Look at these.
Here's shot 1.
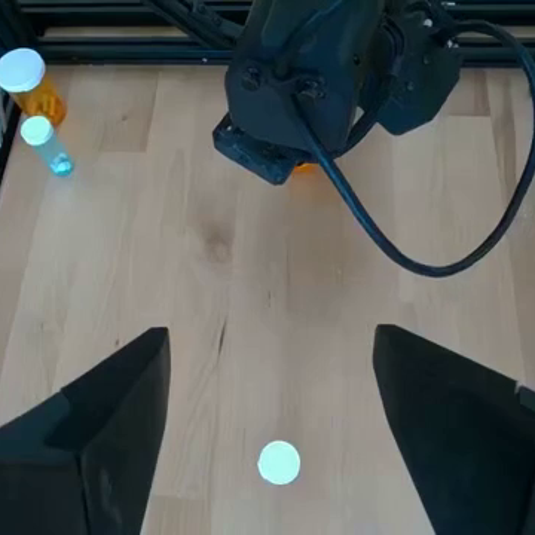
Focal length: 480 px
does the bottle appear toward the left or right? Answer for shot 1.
left
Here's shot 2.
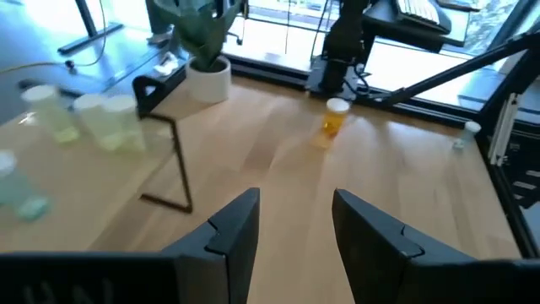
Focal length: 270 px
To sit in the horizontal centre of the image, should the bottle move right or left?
right
